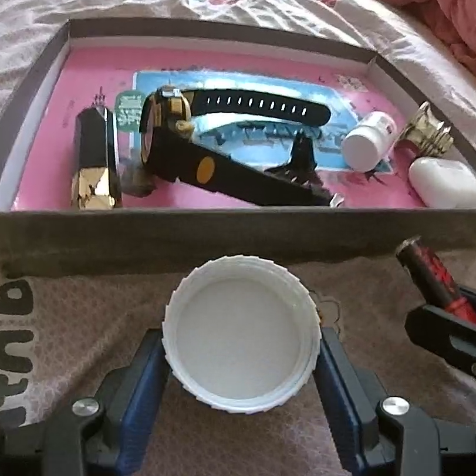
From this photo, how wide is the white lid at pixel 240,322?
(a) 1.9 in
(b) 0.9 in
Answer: a
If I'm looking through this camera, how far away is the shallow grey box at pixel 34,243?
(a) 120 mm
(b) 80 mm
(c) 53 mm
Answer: a
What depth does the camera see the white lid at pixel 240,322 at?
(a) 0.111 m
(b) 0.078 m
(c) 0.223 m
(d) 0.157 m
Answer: a
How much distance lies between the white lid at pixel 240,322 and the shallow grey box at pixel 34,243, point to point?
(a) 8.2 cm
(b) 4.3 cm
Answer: a
